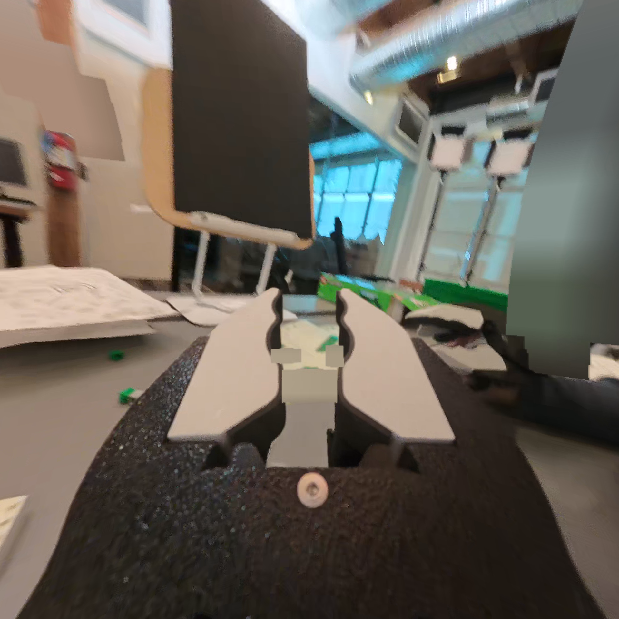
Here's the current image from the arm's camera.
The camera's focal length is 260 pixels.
> In this picture, how far from the camera is the surface at (232, 254)? In metres, please.
3.79
> Who is nearer to the camera, the surface at (416, 231) or the surface at (544, 68)?
surface at (544, 68)
> What's the distance from my viewpoint to the surface at (455, 567)? In metres, please.
0.04
> Estimate the distance between the camera and the surface at (439, 312). In metres, please.
0.29
> Along the viewing direction, how far away is the surface at (506, 135)? In metres, please.
1.89
> Estimate the camera's range to the surface at (121, 85). In metres, please.
2.74
